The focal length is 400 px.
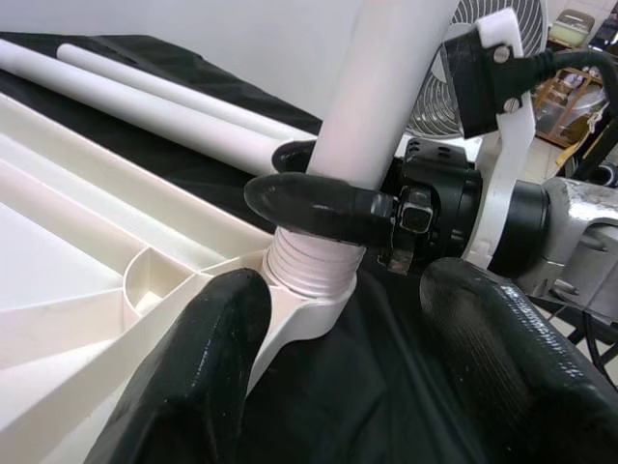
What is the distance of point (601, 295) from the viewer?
6.58 inches

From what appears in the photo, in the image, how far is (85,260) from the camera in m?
0.22

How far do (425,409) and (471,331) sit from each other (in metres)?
0.17

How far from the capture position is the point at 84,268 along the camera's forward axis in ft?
0.71

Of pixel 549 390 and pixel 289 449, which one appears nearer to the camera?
pixel 549 390

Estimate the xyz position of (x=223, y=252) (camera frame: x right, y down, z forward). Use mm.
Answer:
(-58, 13, 254)

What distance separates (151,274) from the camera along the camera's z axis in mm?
211

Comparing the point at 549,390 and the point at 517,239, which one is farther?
the point at 517,239

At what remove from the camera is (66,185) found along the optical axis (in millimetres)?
262

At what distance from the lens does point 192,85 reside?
1.603 feet

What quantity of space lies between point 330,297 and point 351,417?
0.06m

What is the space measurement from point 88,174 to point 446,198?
0.766 feet

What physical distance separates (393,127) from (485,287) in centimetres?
11.7

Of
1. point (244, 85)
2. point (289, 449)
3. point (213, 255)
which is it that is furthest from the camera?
point (244, 85)

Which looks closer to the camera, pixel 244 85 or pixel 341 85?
pixel 341 85

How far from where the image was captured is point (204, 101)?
0.39 metres

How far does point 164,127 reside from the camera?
34.8cm

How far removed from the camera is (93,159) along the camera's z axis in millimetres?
263

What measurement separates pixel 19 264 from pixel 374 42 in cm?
20.8

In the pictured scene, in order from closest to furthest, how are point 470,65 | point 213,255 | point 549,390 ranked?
point 549,390, point 470,65, point 213,255

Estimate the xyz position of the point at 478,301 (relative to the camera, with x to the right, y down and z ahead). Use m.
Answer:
(0.031, 0.013, 0.075)

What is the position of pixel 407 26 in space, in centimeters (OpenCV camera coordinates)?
(3.7, -8.2, 15.6)

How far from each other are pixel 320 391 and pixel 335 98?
151 mm
